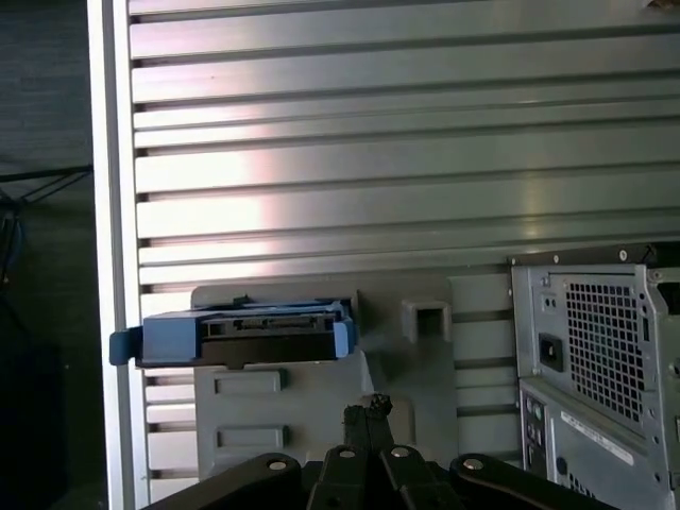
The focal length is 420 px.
depth at pixel (204, 38) - 0.367 m
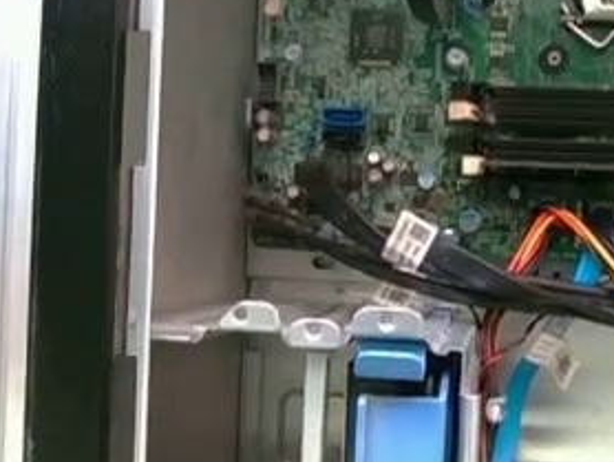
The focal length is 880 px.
depth at pixel (425, 381) - 0.213 m
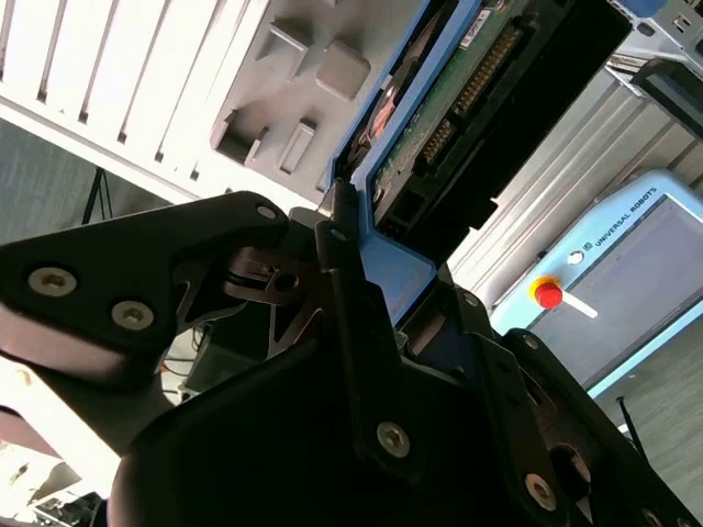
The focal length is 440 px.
depth at pixel (47, 288) - 0.068 m
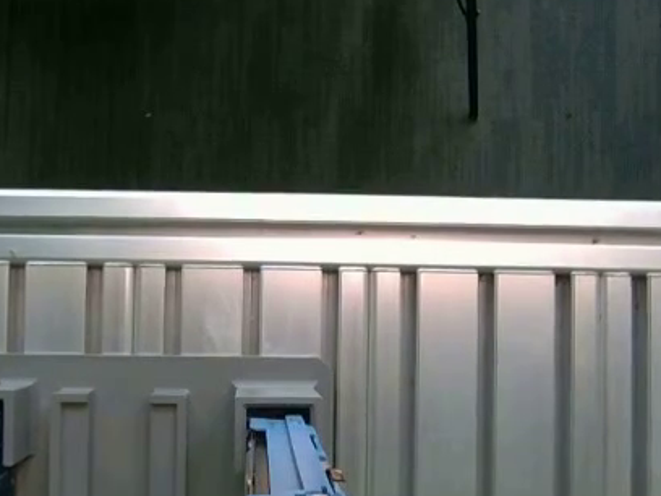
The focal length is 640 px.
depth at pixel (467, 41) - 1.141 m
